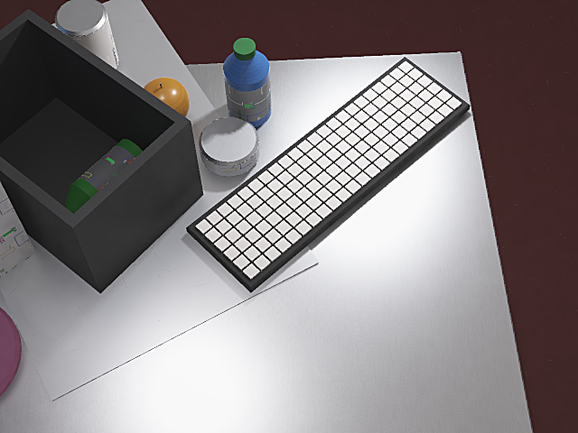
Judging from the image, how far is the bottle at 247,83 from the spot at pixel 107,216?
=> 29 centimetres
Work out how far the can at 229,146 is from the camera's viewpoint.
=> 131 centimetres
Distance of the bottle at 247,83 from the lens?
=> 128 centimetres
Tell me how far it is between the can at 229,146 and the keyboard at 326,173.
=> 14 centimetres
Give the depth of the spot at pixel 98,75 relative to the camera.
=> 122 centimetres
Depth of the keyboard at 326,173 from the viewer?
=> 130 centimetres
